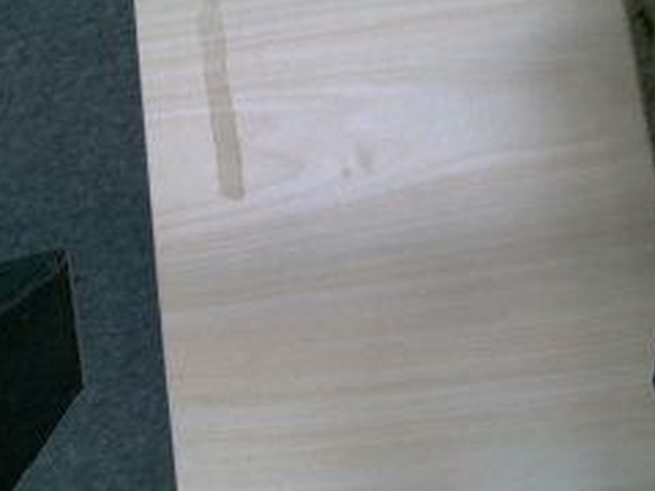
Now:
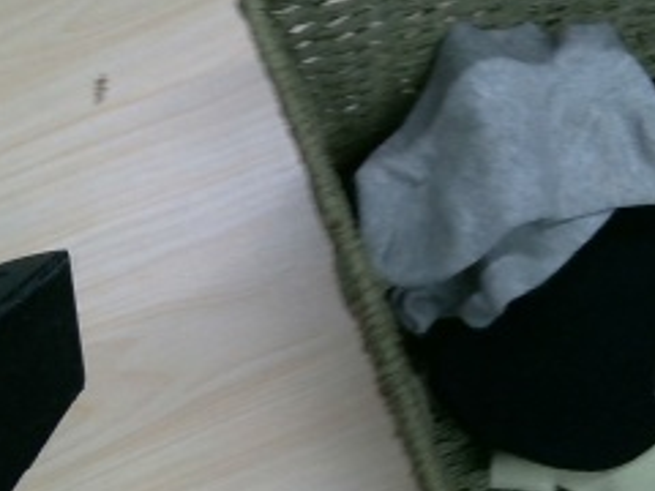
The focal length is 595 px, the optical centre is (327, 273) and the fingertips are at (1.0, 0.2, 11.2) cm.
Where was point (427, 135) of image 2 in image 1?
out of view
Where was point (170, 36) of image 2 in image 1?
out of view
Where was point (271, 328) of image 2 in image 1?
[538, 119]
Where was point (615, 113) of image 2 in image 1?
out of view
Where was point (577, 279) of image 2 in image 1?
out of view
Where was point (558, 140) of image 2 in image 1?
out of view
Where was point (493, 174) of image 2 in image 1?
out of view
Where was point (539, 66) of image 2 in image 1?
out of view
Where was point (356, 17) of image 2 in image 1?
out of view
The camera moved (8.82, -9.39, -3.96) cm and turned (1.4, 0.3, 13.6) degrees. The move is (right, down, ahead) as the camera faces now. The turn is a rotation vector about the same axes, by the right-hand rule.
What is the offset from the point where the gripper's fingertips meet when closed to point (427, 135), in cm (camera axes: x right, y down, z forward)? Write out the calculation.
In image 1: out of view, so can't triangulate
Depth by eye ≈ 21.3 cm
Right of the camera = (x - centre x) · depth / focal length = (427 - 327) · 21.3 / 595 = 3.6 cm
Down from the camera = (y - centre y) · depth / focal length = (135 - 273) · 21.3 / 595 = -4.9 cm
From the fingertips = (right, down, depth) - fingertips = (3.6, -4.9, 21.3) - (1.0, 0.2, 11.2) = (2.6, -5.1, 10.1) cm
If I closed now, would that point be between the fingertips? no
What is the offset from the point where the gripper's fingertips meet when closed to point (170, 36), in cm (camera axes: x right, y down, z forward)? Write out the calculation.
In image 1: out of view, so can't triangulate
Depth by eye ≈ 29.1 cm
Right of the camera = (x - centre x) · depth / focal length = (170 - 327) · 29.1 / 595 = -7.7 cm
Down from the camera = (y - centre y) · depth / focal length = (36 - 273) · 29.1 / 595 = -11.6 cm
From the fingertips = (right, down, depth) - fingertips = (-7.7, -11.6, 29.1) - (1.0, 0.2, 11.2) = (-8.7, -11.8, 17.9) cm
If I closed now, would that point be between the fingertips? no
